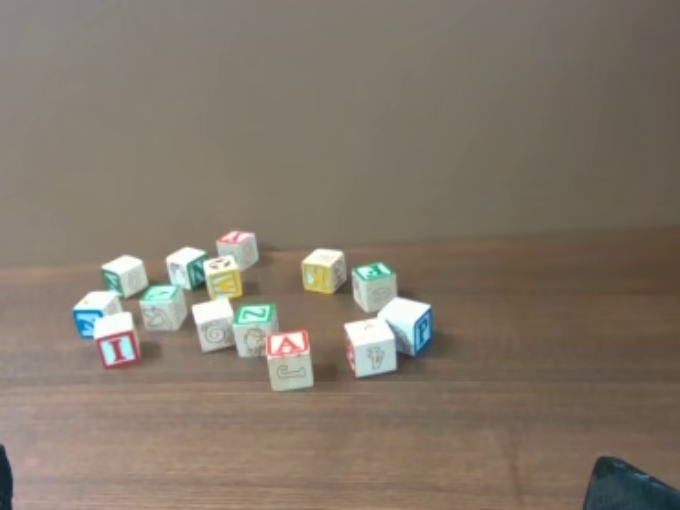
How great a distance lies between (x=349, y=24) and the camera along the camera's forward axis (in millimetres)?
546

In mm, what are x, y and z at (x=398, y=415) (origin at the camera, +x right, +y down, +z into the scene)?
(37, 104, 388)

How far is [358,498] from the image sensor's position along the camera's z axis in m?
0.328

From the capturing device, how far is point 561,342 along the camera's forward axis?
449 mm

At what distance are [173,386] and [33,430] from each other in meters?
0.100

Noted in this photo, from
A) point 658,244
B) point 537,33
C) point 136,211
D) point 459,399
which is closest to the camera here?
point 459,399

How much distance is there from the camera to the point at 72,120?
591mm

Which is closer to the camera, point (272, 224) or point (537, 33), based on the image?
point (537, 33)

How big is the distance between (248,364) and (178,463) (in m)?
0.108

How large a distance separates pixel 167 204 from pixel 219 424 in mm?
308

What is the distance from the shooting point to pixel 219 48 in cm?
55.8

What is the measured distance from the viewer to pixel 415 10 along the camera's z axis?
53.9 centimetres

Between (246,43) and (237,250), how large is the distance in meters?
0.198

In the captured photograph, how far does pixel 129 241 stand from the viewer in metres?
0.649

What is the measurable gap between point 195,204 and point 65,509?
35.7 centimetres

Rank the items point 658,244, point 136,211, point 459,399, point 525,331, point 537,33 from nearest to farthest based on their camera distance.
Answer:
point 459,399
point 525,331
point 537,33
point 658,244
point 136,211

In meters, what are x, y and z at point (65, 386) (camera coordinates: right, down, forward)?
(-0.213, 0.102, 0.443)

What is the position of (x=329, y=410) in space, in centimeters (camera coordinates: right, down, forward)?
(-0.8, 10.4, 39.7)

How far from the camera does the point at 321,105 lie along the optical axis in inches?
22.75

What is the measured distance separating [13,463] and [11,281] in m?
0.317

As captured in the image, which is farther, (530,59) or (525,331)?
(530,59)

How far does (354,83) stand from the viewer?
0.568m

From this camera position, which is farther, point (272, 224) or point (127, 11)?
point (272, 224)
